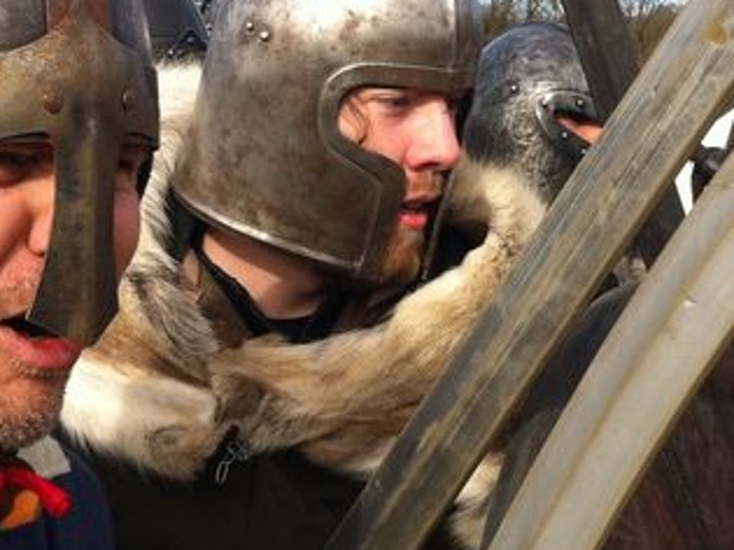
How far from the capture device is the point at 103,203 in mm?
1454

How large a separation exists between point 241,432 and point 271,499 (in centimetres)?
11

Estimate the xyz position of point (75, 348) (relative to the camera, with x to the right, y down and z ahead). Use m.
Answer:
(-0.28, 0.07, 1.48)

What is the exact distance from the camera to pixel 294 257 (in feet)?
8.55

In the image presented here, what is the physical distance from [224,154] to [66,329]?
1220 millimetres

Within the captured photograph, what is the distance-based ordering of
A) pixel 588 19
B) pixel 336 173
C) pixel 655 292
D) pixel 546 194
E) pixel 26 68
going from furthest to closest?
pixel 546 194, pixel 336 173, pixel 588 19, pixel 26 68, pixel 655 292

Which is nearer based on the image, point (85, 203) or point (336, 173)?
point (85, 203)

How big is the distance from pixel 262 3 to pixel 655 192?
5.54 feet

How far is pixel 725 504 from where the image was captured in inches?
60.2

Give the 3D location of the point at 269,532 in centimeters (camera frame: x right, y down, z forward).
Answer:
(-15, 38, 227)

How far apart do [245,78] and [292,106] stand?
11 centimetres

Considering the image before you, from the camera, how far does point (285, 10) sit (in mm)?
2631

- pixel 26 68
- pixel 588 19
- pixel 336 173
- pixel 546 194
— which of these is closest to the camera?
pixel 26 68

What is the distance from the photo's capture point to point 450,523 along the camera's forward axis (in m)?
2.09

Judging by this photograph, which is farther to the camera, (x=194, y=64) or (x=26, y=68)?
(x=194, y=64)

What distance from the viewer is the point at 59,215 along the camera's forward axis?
142 cm

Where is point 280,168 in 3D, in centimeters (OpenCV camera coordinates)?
(-15, -18, 258)

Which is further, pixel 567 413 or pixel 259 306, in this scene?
pixel 259 306

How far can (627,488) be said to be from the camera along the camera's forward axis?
107 cm

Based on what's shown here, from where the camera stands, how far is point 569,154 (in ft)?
12.3

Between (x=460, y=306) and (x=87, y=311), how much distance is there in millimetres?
1030

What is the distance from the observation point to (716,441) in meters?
1.55

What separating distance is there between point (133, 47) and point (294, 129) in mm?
1050
